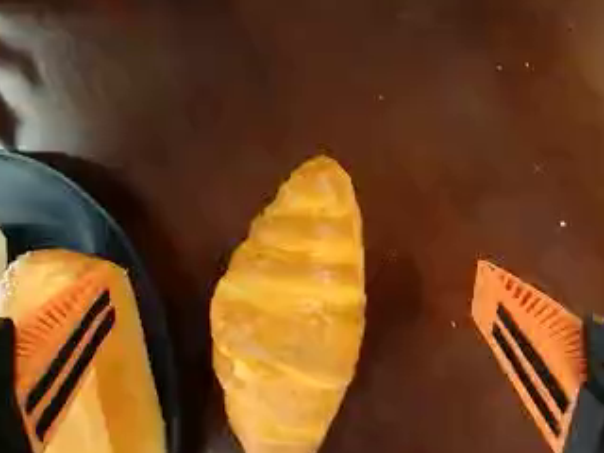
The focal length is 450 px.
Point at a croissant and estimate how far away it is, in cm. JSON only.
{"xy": [287, 306], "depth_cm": 17.6}
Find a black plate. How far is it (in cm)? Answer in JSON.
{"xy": [40, 208], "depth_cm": 25.5}
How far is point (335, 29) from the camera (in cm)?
21.7
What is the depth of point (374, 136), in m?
0.211
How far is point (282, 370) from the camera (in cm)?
17.6
